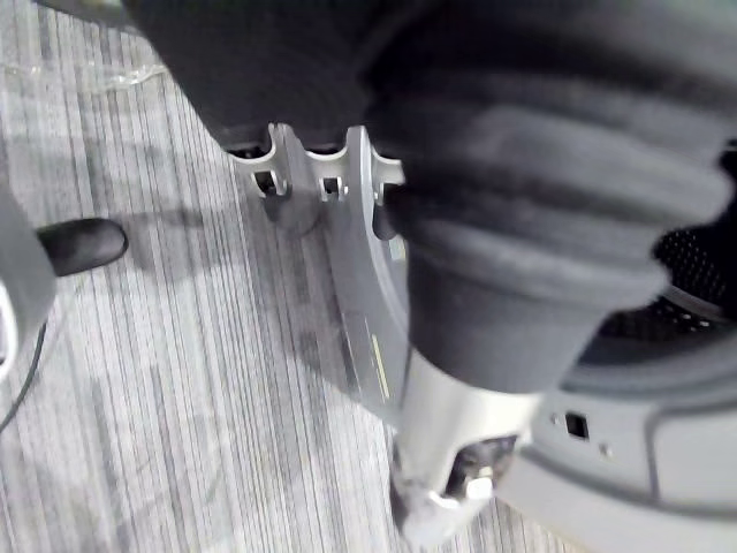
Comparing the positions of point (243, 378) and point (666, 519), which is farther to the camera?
point (243, 378)

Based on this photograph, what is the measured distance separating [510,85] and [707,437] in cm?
21.7

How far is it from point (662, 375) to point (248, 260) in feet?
1.75

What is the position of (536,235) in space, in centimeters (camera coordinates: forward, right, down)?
(5.7, 2.6, -0.8)

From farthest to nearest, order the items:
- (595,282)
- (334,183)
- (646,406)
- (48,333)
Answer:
1. (48,333)
2. (646,406)
3. (334,183)
4. (595,282)

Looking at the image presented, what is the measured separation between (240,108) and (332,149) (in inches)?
1.32

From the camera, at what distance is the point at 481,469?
9.3cm

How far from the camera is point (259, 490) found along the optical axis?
570mm

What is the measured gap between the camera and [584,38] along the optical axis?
42mm

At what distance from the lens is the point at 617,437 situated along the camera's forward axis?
8.30 inches

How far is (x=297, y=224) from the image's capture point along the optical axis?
59.8cm

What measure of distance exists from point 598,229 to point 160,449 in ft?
2.09

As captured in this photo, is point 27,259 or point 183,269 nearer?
point 27,259

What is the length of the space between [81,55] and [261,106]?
62.8 centimetres

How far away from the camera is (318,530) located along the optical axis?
0.61m

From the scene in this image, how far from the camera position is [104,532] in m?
0.49

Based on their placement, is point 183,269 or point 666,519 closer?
point 666,519

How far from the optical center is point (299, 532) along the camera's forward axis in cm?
59.4

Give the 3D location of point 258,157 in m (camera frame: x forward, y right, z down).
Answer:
(0.112, -0.038, -0.042)

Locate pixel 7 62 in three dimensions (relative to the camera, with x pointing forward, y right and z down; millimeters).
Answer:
(445, -488, -295)

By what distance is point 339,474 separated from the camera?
623 millimetres

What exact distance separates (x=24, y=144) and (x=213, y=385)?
41.4 centimetres

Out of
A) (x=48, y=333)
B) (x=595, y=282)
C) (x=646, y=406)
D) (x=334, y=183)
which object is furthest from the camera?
(x=48, y=333)
